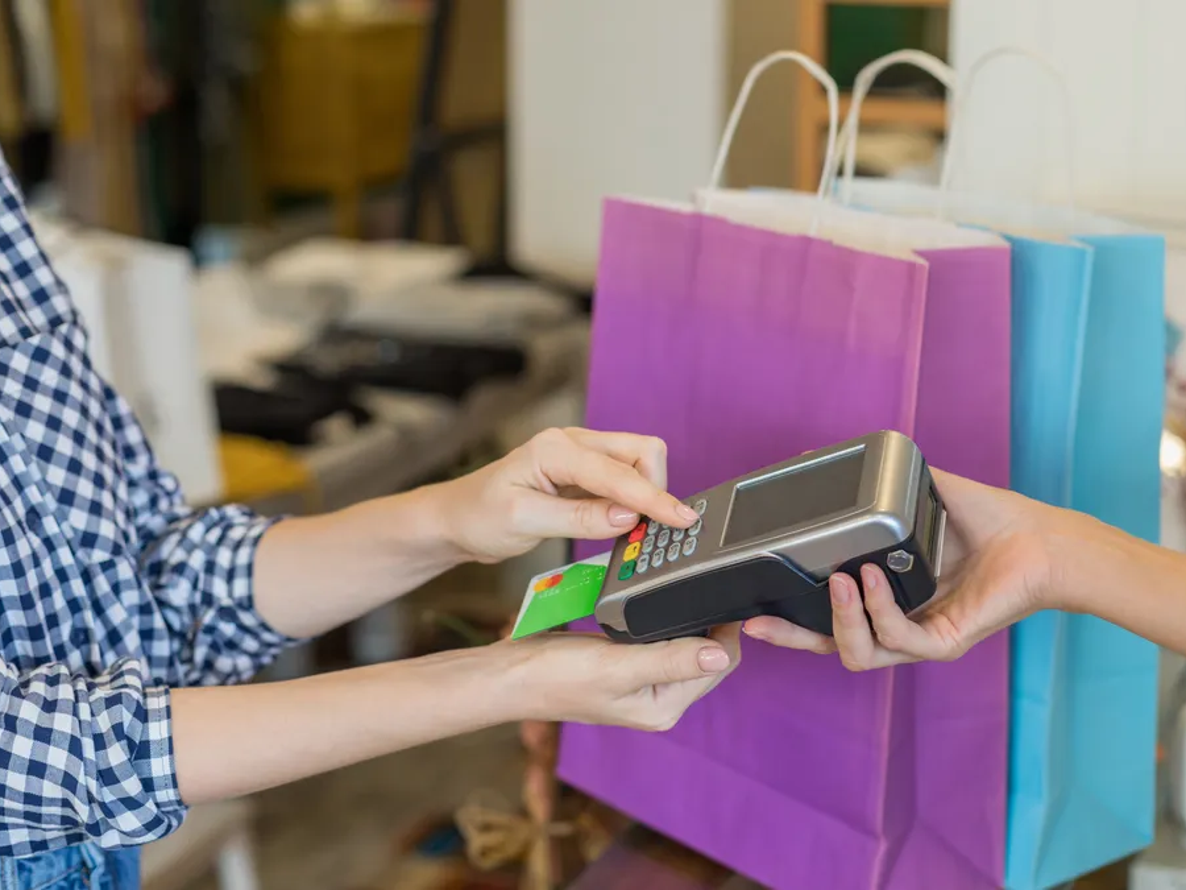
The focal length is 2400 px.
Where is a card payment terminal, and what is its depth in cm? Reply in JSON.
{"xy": [780, 545], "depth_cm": 107.5}
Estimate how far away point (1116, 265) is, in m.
1.212
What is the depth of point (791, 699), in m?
1.238
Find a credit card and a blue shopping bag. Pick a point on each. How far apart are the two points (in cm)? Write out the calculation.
Credit card: at (560, 596), depth ≈ 114.2 cm
Blue shopping bag: at (1089, 472), depth ≈ 123.9 cm
Difference in the image plane ≈ 27.2 cm
Depth difference = 123.9 - 114.2 = 9.7 cm
Distance = sqrt(difference in the image plane^2 + depth difference^2) = sqrt(27.2^2 + 9.7^2) = 28.9 cm
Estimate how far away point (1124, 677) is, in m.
1.269
